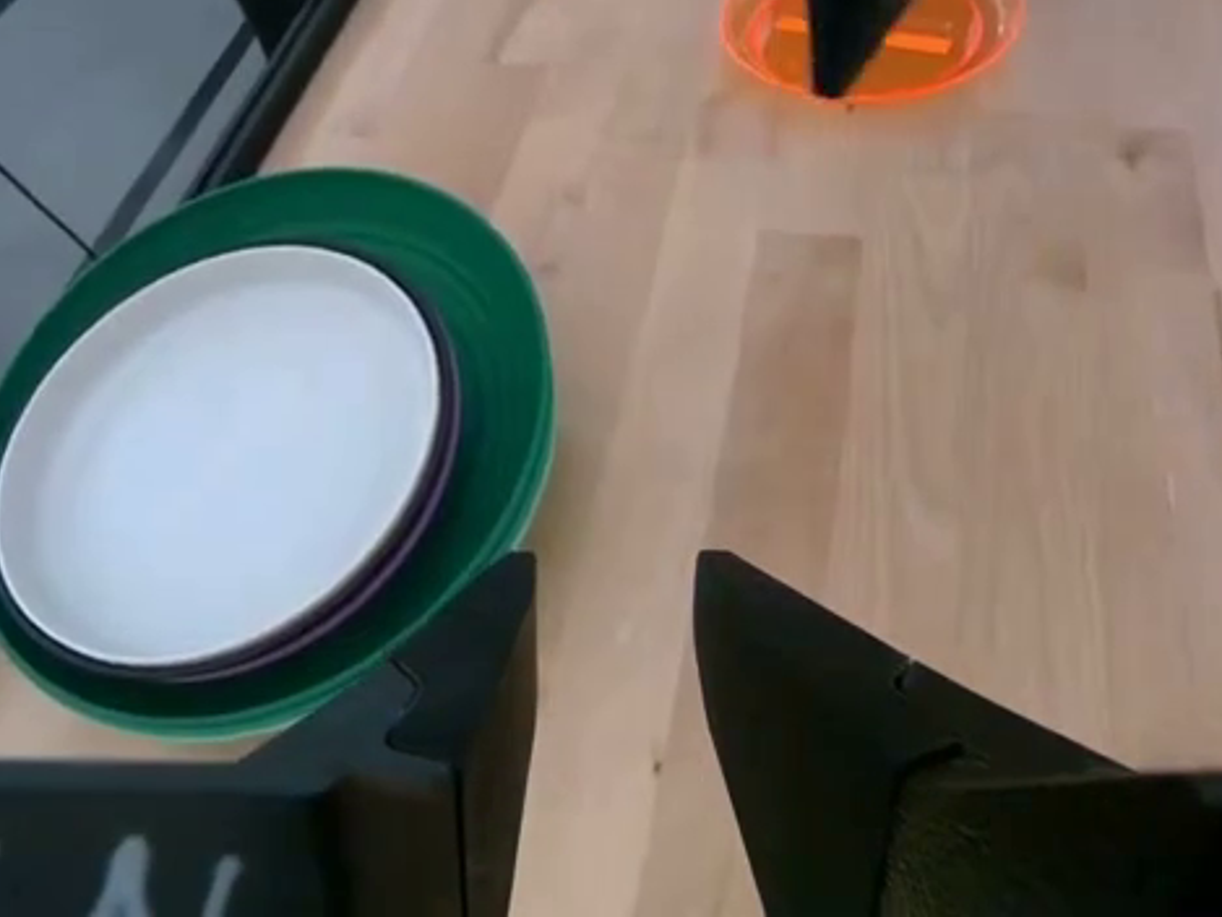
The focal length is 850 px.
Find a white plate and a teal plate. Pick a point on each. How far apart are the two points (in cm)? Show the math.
White plate: at (222, 446), depth ≈ 34.7 cm
Teal plate: at (371, 214), depth ≈ 39.3 cm
Offset across the image ≈ 12.0 cm
Depth offset = 39.3 - 34.7 = 4.6 cm
Straight-line distance = √(offset across the image² + depth offset²) = √(12.0² + 4.6²) = 12.9 cm
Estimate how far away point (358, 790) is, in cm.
3.8
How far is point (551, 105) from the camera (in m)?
0.492
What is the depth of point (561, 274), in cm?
42.2
